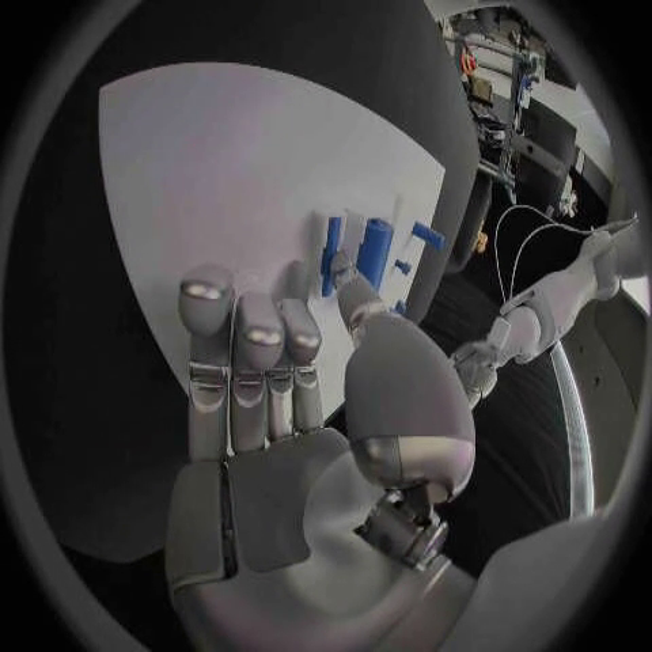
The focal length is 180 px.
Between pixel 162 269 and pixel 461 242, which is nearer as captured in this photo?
pixel 162 269

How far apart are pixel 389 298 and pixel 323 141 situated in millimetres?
220

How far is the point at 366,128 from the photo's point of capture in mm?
109

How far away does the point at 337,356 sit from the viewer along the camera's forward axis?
0.248 m

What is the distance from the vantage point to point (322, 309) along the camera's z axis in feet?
0.578

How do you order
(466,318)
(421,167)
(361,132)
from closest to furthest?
(361,132) < (421,167) < (466,318)

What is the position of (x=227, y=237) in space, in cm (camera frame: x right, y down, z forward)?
(-5.2, -4.0, 9.0)

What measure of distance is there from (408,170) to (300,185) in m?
0.143

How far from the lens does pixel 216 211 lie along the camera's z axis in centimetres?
7.9

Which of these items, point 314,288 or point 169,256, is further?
point 314,288

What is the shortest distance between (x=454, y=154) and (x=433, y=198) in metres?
0.116

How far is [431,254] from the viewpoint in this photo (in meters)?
0.381

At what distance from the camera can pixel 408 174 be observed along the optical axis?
0.548 ft

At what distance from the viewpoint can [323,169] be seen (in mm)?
107

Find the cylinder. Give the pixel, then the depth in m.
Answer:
(374, 250), 0.139 m

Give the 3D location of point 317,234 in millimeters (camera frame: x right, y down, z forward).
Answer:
(-2, -55, 132)

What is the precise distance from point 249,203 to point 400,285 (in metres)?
0.269

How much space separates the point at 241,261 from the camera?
0.103 metres
